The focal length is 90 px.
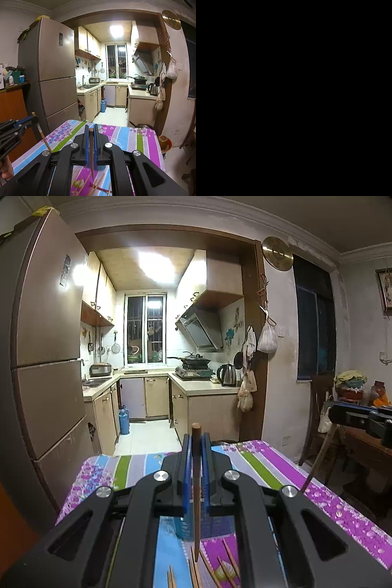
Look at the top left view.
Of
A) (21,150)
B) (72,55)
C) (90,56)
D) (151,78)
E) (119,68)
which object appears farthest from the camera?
(119,68)

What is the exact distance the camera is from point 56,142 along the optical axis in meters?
0.515

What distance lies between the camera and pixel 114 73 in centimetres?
335.0

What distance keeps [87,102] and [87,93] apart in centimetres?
16.8

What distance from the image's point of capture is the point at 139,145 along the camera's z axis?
0.474 meters

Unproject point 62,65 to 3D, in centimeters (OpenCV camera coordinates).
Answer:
(-38.1, -36.7, 94.0)

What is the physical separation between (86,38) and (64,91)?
63.21 inches

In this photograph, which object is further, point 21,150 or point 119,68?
point 119,68

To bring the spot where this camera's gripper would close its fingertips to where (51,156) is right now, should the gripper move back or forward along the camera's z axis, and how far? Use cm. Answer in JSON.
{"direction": "back", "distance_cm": 6.7}

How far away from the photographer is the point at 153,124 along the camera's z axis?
1413 mm

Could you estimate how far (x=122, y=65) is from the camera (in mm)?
3196

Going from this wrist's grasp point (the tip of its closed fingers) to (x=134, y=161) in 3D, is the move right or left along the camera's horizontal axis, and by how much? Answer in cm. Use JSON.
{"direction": "right", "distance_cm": 4.0}

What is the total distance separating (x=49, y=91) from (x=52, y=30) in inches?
26.10

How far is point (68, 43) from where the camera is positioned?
972 mm

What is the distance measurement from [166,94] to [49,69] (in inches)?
57.26

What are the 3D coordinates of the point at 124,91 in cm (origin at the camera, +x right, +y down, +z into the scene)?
(81.4, -20.3, 281.6)

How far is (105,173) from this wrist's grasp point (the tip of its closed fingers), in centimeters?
34.6

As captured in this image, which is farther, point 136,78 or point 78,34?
point 136,78

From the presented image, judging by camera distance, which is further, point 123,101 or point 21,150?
point 123,101

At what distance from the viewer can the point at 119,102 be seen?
2983 millimetres

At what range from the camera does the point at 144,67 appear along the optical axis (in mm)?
1968

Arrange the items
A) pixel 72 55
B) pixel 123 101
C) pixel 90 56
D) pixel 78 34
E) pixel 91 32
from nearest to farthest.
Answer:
pixel 72 55, pixel 78 34, pixel 91 32, pixel 90 56, pixel 123 101

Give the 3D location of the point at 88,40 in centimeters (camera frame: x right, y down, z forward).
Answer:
(-20.2, -146.4, 204.4)

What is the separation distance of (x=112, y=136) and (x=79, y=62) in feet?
7.778

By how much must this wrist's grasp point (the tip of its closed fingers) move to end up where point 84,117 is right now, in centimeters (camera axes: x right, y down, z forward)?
(-24.3, 34.9, 164.6)

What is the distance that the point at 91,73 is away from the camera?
3.313 meters

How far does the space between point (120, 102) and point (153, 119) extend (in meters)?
1.619
